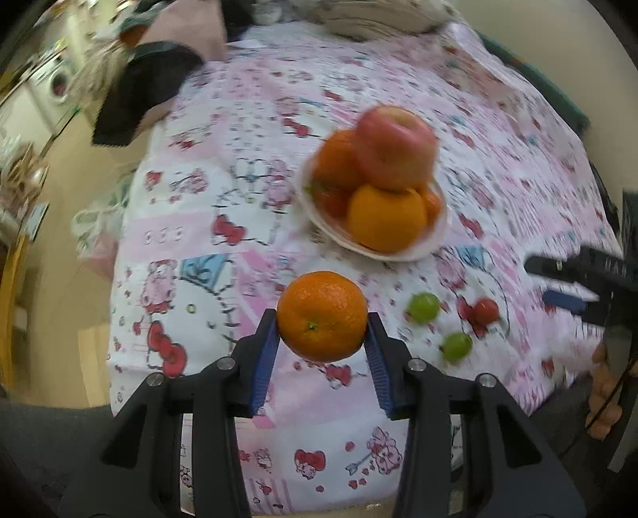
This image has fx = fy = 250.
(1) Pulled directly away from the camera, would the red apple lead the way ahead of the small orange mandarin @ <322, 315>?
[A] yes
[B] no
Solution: [A] yes
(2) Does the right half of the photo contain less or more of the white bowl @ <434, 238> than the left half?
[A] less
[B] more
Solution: [B] more
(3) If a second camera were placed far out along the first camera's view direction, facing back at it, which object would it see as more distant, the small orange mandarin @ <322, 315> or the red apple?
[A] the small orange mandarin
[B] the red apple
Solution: [A] the small orange mandarin
